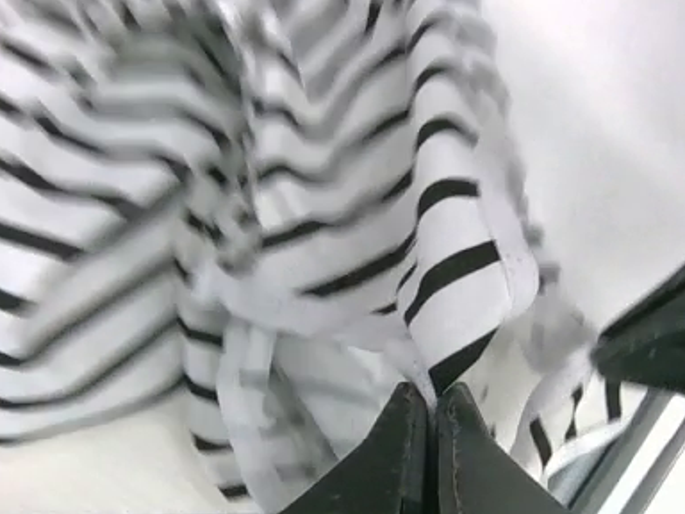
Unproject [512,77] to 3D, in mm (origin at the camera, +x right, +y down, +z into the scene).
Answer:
(78, -82, 319)

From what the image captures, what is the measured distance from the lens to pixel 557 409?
0.24 metres

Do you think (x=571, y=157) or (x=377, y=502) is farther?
(x=571, y=157)

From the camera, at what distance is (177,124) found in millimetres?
248

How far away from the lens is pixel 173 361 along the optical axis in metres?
0.26

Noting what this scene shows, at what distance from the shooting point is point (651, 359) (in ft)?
0.66

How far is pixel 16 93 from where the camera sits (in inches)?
9.97

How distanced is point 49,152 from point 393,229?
0.388 feet

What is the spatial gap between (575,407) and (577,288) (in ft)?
0.26

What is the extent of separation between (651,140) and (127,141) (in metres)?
0.23

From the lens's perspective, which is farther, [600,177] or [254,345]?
[600,177]

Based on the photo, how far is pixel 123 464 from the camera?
0.896ft

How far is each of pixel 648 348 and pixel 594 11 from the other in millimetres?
198

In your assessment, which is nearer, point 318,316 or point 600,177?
point 318,316

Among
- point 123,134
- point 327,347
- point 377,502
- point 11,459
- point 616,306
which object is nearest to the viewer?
point 377,502

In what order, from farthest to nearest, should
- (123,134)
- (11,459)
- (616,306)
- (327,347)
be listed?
1. (616,306)
2. (11,459)
3. (123,134)
4. (327,347)

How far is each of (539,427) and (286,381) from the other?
88 mm

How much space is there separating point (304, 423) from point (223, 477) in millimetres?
41

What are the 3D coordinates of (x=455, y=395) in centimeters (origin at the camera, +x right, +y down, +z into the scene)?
(2.2, 2.7, 13.2)

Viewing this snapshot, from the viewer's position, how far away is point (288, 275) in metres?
0.23

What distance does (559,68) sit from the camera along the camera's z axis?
323mm

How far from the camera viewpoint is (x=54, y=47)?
260mm

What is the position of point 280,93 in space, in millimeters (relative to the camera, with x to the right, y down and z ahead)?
(-19, -53, 238)
